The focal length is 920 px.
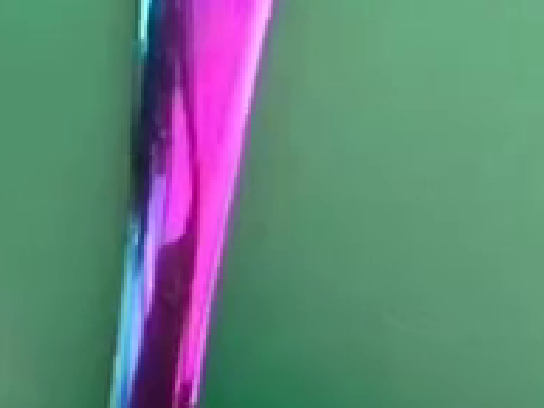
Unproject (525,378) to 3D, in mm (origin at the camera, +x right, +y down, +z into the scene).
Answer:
(27, 19, 105)

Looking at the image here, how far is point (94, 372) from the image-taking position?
0.100m

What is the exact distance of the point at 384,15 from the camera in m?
0.109

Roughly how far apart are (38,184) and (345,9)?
39mm

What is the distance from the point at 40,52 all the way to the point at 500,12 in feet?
0.168

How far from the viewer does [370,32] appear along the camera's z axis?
10.9 cm

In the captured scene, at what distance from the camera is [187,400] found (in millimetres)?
100

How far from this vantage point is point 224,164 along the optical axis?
10.4 centimetres

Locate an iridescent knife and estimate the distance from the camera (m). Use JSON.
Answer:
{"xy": [181, 218], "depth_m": 0.102}

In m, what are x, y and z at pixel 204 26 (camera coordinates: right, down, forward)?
(-0.008, -0.019, 0.105)

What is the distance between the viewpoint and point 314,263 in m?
0.104

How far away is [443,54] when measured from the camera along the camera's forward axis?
109 millimetres

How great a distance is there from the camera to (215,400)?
3.96 inches
